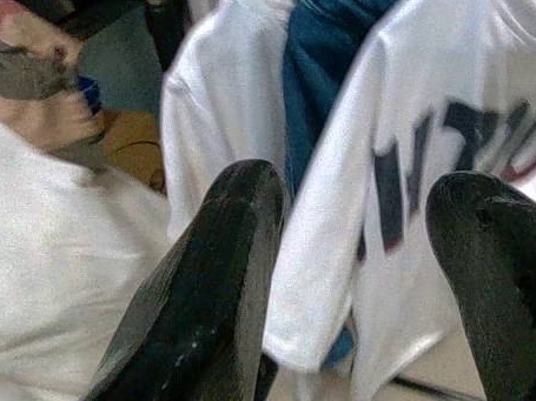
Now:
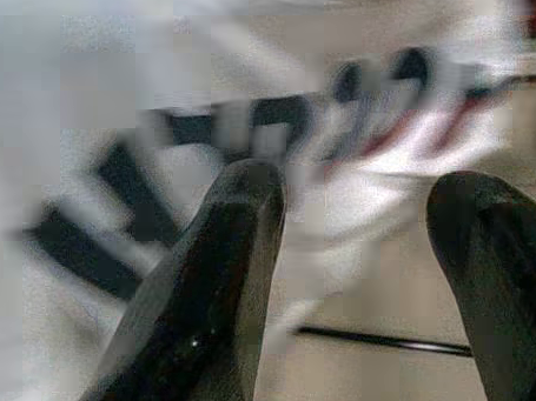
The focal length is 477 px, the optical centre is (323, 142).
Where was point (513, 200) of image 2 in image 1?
on the gripper
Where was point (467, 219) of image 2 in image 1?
on the gripper
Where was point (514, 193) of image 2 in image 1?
on the gripper
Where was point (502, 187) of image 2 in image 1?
on the gripper
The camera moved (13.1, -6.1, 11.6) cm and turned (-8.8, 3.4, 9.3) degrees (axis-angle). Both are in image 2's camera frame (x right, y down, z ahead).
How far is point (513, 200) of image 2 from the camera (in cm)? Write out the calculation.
In image 1: it moves with the camera, so can't triangulate
Depth ≈ 7.7 cm
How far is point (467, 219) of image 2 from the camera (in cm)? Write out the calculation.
In image 1: it moves with the camera, so can't triangulate
Depth ≈ 8.2 cm
